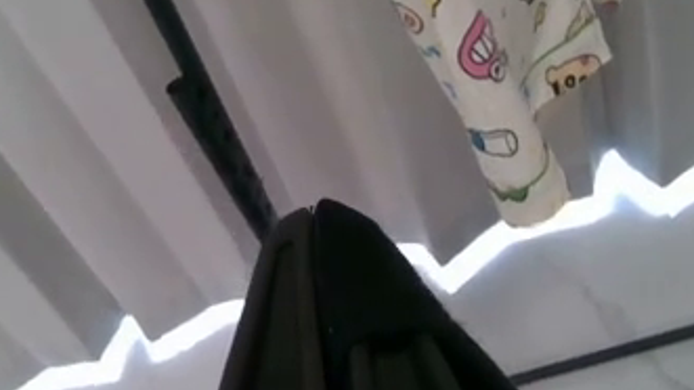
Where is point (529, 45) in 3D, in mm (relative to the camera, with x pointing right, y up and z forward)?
(144, 121, 594)

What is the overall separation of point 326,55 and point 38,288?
2.389ft

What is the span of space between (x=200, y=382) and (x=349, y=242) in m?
1.250

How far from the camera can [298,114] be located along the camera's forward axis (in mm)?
1213

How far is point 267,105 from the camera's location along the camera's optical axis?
1190 millimetres

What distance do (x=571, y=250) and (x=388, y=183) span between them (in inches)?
13.18

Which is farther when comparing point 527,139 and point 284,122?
point 284,122

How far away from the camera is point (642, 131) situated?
47.76 inches

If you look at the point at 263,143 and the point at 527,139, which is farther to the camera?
the point at 263,143

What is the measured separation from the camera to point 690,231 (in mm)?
1207

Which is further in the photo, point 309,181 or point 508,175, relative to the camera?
point 309,181

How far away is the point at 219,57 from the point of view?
3.721 feet

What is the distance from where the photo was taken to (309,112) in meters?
1.210

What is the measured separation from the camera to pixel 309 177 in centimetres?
130.0

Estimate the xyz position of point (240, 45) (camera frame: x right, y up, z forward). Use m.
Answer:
(-0.179, 0.244, 1.123)

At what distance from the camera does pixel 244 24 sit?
110.1 cm

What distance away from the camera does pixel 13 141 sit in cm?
111.6

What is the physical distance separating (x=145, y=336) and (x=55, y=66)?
600 millimetres

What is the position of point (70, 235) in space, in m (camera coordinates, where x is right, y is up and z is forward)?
(-0.529, -0.075, 1.246)

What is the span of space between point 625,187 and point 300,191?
0.575 meters

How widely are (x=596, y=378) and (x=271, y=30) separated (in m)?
0.735
